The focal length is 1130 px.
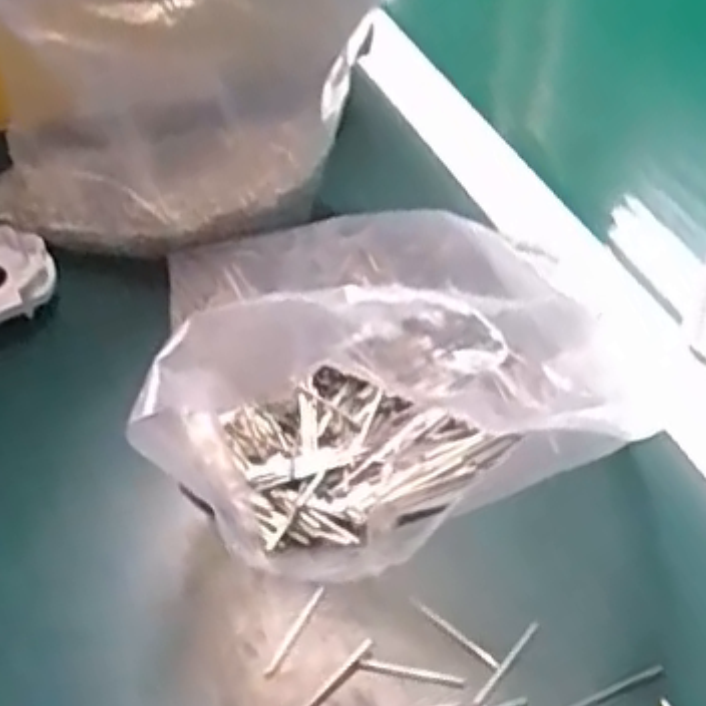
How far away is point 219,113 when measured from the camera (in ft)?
2.002

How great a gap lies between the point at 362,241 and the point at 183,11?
0.129m

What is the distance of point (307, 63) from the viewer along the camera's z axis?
0.598 m

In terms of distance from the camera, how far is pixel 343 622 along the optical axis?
402mm

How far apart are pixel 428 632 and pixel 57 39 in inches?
11.16

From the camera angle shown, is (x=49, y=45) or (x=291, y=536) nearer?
(x=291, y=536)

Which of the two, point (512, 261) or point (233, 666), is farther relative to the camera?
point (512, 261)

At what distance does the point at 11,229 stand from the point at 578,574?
311 millimetres

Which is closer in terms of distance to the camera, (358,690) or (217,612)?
(358,690)

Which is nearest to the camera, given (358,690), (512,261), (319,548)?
(358,690)

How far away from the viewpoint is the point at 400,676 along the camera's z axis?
382mm

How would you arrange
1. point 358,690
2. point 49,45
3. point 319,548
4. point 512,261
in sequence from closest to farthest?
1. point 358,690
2. point 319,548
3. point 49,45
4. point 512,261

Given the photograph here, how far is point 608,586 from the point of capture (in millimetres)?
394

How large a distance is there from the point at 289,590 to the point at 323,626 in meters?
0.019

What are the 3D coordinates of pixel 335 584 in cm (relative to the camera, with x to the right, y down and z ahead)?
(-0.6, 8.4, 40.6)

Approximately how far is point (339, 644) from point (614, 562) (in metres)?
0.101

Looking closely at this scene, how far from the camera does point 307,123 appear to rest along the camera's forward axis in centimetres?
55.5

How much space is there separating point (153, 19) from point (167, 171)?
10.3 centimetres

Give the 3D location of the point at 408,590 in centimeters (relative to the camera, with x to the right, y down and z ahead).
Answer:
(2.0, 8.7, 40.9)

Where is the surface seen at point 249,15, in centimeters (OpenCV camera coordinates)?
(-4.7, -15.3, 52.1)

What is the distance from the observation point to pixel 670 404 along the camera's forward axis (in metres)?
0.520

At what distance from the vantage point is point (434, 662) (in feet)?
1.262

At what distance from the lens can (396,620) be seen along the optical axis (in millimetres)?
400
